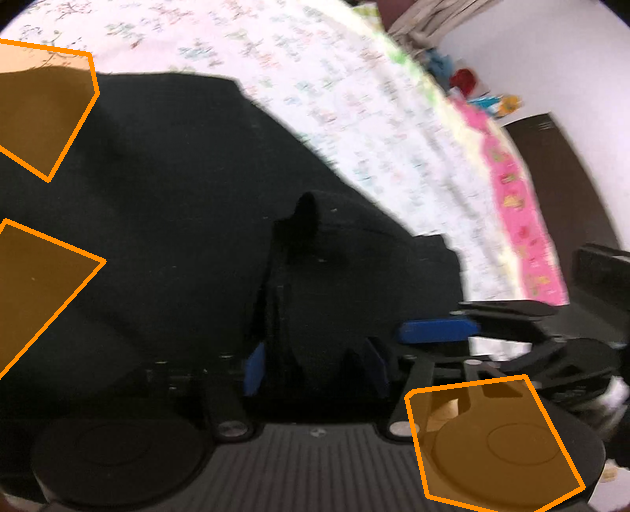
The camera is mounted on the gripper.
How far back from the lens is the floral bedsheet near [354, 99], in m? 0.345 meters
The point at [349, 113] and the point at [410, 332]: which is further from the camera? the point at [349, 113]
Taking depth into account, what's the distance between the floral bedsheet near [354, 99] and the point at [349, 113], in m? 0.049 meters
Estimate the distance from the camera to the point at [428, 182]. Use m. 0.430 meters
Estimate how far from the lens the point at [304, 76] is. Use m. 0.281 meters
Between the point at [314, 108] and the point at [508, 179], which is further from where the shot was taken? the point at [508, 179]
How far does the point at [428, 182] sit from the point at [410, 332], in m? 0.332 meters
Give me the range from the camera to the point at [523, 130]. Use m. 1.214 meters
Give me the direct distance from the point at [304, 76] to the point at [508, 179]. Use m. 1.053 meters
